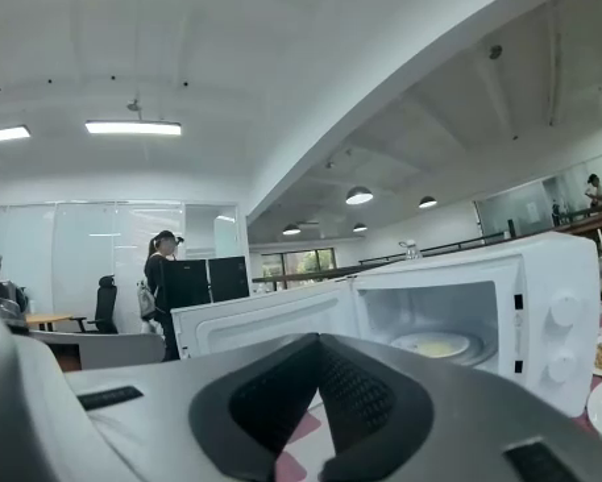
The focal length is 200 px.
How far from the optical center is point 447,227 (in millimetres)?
4138

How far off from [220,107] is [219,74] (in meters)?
0.56

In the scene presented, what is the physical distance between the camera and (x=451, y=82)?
1.85 m

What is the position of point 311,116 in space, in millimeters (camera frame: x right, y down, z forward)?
(86, -1199, 1714)

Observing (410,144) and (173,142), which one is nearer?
(173,142)

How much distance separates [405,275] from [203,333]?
346 mm

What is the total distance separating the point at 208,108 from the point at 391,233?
4.85 metres

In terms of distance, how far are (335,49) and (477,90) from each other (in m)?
2.48

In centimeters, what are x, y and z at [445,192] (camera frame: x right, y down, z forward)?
(358.9, -118.4, 412.3)

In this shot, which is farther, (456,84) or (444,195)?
(444,195)

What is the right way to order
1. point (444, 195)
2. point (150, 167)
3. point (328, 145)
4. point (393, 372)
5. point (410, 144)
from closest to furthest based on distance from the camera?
1. point (393, 372)
2. point (328, 145)
3. point (150, 167)
4. point (410, 144)
5. point (444, 195)

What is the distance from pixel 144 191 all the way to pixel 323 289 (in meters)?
3.48

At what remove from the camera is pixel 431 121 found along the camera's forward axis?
2.70 meters

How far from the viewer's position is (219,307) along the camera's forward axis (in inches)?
11.60

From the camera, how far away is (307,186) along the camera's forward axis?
4.23m

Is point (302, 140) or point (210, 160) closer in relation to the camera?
point (302, 140)

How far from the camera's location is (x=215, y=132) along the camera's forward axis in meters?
3.04

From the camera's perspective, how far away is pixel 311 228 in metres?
5.12

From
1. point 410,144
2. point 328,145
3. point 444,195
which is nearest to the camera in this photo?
point 328,145

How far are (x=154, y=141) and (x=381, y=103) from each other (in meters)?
3.25

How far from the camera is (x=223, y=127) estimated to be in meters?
2.95

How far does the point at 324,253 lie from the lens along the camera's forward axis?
16.554ft

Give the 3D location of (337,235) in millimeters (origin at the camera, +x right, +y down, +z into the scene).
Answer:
(950, -150, 5058)
